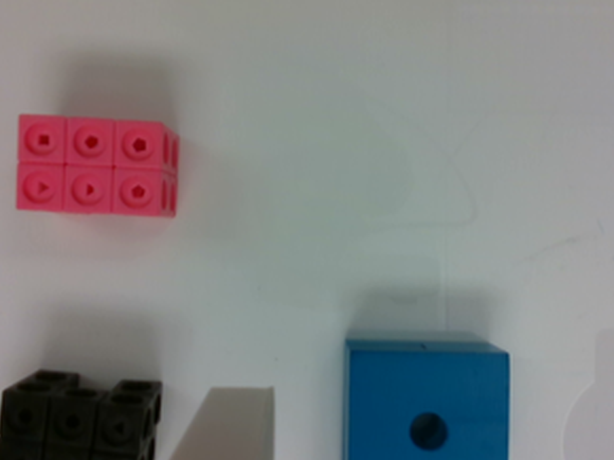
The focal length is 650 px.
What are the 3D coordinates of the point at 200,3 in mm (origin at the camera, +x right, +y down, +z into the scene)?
(-50, -107, 309)

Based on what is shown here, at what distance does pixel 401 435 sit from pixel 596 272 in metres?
0.124

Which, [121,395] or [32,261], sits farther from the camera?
[32,261]

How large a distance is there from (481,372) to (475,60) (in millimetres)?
146

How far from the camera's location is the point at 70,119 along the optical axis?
0.272 metres

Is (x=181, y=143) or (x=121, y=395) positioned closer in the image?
(x=121, y=395)

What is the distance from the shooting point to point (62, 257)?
12.20 inches

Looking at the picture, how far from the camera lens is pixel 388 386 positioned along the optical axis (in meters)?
0.283

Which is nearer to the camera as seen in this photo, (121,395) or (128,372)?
(121,395)

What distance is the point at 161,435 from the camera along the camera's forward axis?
31.2 centimetres

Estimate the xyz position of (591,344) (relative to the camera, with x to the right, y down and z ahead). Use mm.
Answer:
(138, 55, 316)

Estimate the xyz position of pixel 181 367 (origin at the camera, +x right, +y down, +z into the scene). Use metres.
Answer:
(-0.061, 0.066, 0.312)

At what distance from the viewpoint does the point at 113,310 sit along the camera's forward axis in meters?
0.311

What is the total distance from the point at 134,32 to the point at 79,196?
0.087 m

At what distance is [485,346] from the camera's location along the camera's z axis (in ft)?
1.000

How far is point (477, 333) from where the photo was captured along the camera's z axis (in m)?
0.315

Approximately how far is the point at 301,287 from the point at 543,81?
0.152m

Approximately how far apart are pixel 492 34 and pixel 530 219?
9.0 centimetres

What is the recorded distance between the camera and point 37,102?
1.012 feet

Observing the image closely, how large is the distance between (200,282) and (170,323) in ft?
0.078

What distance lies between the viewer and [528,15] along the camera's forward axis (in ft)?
1.027
